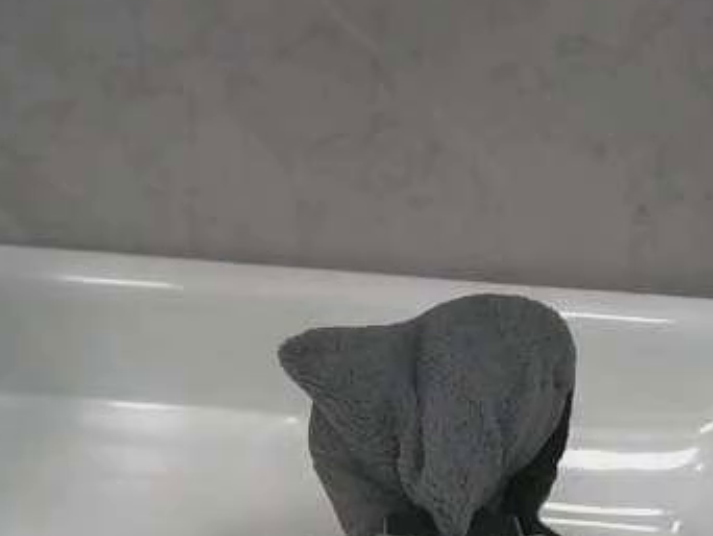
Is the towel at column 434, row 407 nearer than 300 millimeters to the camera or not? yes
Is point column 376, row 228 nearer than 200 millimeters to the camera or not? no
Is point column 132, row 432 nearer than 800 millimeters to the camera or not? yes
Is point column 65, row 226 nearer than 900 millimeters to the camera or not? yes
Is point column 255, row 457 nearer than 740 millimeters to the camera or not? yes
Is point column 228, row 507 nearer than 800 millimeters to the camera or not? yes
